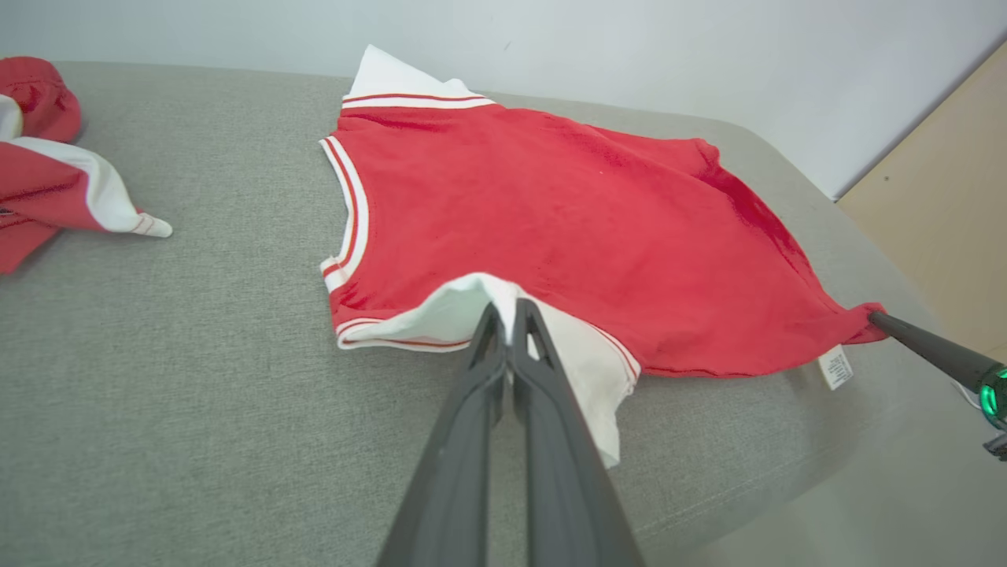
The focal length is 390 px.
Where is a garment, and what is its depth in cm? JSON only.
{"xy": [515, 203], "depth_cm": 31.1}
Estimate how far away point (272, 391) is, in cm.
19.6
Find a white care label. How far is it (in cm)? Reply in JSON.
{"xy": [837, 371], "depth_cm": 32.6}
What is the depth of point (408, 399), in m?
0.21
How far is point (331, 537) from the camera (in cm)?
17.2
